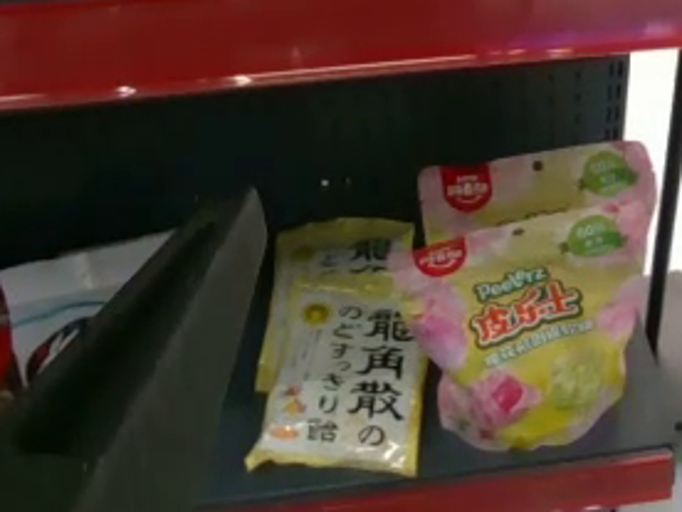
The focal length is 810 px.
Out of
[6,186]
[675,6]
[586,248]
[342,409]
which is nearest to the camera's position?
[675,6]

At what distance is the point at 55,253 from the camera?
2.890ft

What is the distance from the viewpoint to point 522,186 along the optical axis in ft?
1.859

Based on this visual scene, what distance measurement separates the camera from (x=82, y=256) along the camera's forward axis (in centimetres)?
77.4

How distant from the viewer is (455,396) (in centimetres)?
60.9

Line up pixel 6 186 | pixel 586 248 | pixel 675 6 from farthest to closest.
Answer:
pixel 6 186 → pixel 586 248 → pixel 675 6

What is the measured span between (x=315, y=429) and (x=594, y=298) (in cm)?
24.5

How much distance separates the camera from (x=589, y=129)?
750 millimetres

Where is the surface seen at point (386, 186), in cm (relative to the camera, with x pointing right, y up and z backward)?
(4.9, 6.8, -81.2)

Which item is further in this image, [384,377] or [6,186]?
[6,186]

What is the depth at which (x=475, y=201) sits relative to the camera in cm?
56.9

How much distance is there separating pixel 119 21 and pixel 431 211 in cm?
28.5

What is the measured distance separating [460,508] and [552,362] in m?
0.146

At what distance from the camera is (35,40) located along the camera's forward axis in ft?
1.126

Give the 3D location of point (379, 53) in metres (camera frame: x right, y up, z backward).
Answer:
(0.017, 0.082, -0.332)

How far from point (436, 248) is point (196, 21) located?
241 mm

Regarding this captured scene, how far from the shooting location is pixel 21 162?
31.60 inches

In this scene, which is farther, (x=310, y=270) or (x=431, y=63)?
(x=310, y=270)

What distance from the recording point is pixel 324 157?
0.788 m

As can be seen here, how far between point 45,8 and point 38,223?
546 mm

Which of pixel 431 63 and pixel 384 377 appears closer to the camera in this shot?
pixel 431 63

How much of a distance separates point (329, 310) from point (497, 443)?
0.194 meters

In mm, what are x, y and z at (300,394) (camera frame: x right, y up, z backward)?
(-28, -111, -676)
